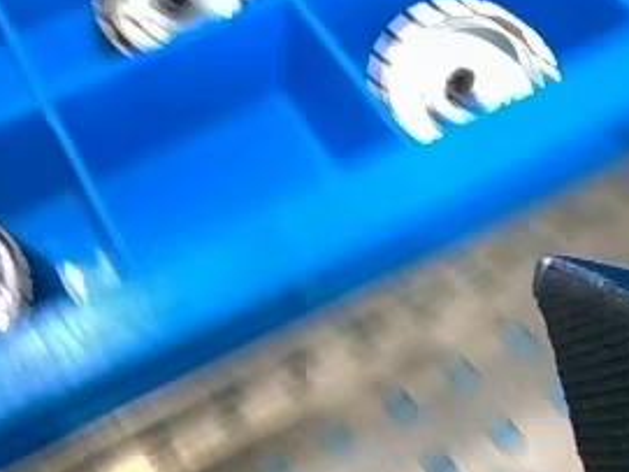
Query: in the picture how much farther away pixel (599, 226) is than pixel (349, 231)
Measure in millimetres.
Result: ~70 mm
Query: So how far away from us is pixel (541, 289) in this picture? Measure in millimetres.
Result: ~112 mm
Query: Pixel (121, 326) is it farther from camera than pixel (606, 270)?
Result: Yes
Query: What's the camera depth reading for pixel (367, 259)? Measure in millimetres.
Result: ~145 mm
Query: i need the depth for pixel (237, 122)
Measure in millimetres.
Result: ~203 mm
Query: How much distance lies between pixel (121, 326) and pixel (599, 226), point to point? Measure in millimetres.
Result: ~120 mm
